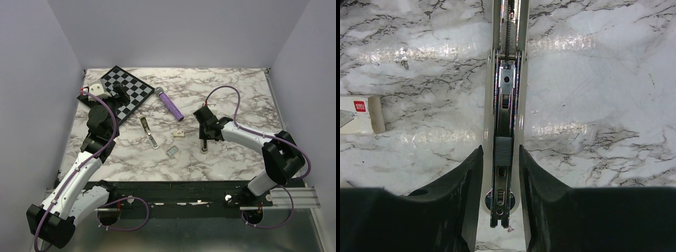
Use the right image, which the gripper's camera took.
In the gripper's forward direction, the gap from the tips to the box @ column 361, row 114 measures 3.0 centimetres.
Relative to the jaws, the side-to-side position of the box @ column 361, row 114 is 10.9 centimetres to the left.
